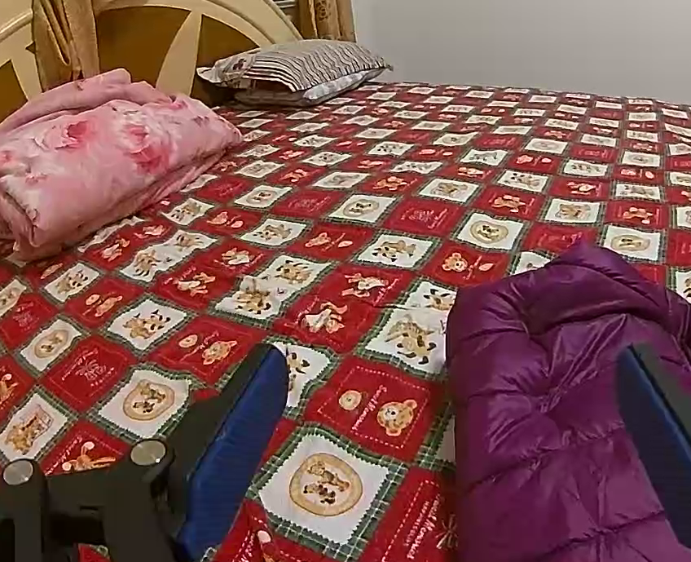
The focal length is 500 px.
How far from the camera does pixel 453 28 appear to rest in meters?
2.16

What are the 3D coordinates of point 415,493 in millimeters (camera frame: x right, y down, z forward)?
(42, 148, 326)

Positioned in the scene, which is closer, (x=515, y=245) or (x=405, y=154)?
(x=515, y=245)

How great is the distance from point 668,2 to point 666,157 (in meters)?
1.50

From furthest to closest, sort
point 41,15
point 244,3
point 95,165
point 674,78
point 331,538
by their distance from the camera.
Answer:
point 674,78
point 244,3
point 41,15
point 95,165
point 331,538

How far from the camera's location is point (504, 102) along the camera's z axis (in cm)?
128.2

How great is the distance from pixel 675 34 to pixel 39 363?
2463 mm

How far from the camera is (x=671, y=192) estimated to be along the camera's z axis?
2.185ft

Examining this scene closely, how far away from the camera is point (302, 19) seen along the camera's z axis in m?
1.83

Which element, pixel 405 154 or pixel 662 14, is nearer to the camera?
pixel 405 154

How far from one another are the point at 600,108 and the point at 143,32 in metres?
1.30

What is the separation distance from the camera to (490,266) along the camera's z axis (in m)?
0.58

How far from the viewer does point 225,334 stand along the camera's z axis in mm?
506

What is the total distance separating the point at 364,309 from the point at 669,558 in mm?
383

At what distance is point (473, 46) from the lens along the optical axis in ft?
7.11

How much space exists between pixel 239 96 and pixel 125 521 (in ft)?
5.24

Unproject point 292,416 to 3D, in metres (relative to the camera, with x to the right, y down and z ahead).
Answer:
(-0.046, 0.109, 0.395)

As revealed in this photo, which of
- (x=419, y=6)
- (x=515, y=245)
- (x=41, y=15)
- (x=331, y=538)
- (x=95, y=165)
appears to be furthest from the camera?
(x=419, y=6)

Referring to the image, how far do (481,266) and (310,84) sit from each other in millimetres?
984

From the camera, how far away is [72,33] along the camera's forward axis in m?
0.98

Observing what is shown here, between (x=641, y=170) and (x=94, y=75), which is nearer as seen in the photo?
(x=641, y=170)

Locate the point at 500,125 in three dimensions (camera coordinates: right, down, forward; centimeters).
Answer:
(35.3, -35.8, 107.7)

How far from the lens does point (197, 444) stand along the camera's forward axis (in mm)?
88
